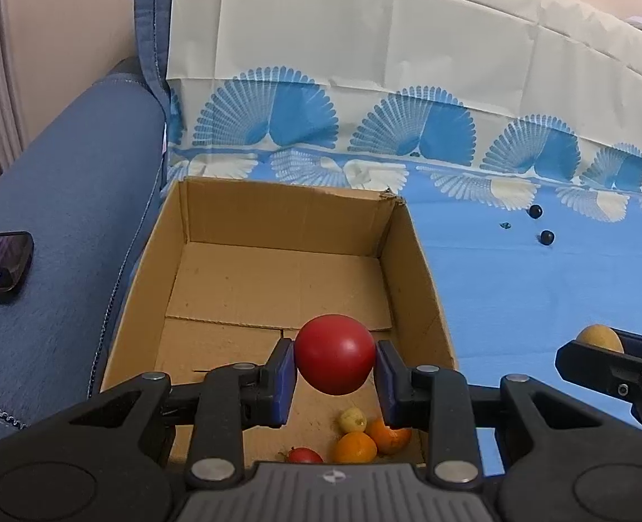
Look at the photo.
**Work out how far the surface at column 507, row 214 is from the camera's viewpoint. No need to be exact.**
73cm.

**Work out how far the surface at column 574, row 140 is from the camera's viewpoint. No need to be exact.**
80cm.

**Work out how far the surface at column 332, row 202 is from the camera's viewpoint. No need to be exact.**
51cm.

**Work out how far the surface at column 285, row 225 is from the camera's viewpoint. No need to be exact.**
53cm.

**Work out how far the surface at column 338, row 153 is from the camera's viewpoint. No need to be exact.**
78cm.

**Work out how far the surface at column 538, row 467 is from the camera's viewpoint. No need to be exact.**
6cm.

